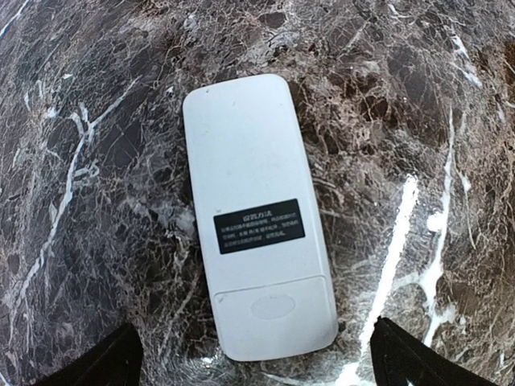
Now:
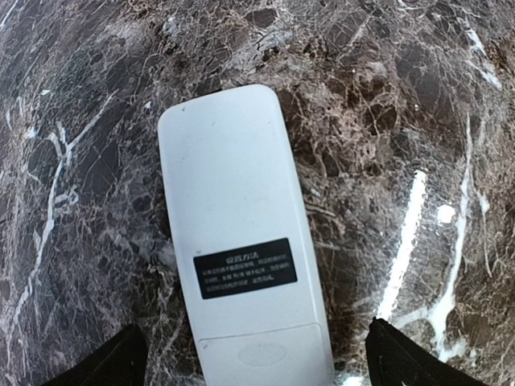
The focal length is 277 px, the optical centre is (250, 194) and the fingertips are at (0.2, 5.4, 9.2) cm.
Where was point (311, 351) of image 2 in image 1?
[318, 303]
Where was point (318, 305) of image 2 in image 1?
[323, 259]
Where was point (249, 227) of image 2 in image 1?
[264, 190]
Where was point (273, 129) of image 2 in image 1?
[285, 110]
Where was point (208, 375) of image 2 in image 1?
[222, 330]
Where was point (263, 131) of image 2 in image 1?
[276, 111]
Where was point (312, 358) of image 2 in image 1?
[318, 310]
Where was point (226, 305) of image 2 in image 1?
[241, 259]
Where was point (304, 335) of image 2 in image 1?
[311, 287]
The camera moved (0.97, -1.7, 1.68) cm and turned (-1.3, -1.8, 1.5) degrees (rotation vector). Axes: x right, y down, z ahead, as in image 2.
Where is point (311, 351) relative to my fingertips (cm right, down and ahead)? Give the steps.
Match in image 1: (318, 303)
Lens distortion: too large to triangulate
Estimated depth ≈ 9.2 cm
Right of the camera ≈ 2.3 cm
Down from the camera ≈ 6.0 cm
From the fingertips = (right, down, depth) − fingertips = (2.3, 6.0, 9.2) − (0.2, 5.4, 9.2) = (2.1, 0.6, 0.0) cm
Between the fingers? maybe
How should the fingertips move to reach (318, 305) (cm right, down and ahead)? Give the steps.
Match in image 1: (323, 259)
Lens distortion: too large to triangulate
Estimated depth ≈ 9.5 cm
Right of the camera ≈ 2.5 cm
Down from the camera ≈ 4.1 cm
From the fingertips = (right, down, depth) − fingertips = (2.5, 4.1, 9.5) − (0.2, 5.4, 9.2) = (2.3, -1.3, 0.3) cm
Between the fingers? maybe
